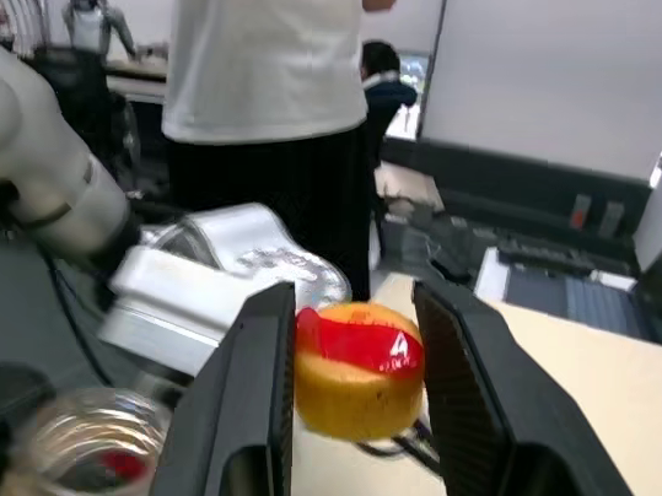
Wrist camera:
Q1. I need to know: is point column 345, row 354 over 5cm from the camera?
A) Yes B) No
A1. A

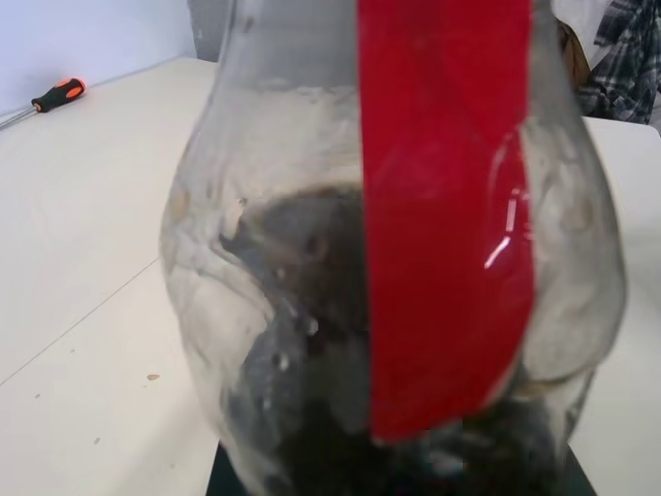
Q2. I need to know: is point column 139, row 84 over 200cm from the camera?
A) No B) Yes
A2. A

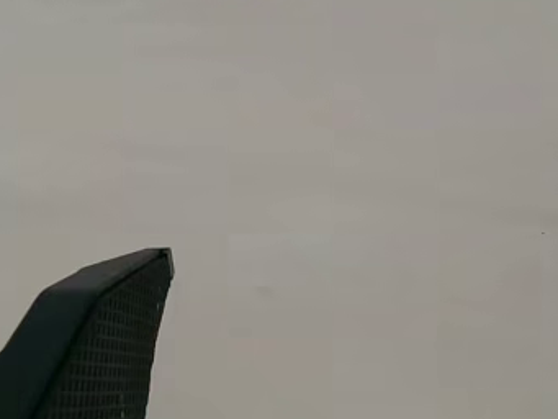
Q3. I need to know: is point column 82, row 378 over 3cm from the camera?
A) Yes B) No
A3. A

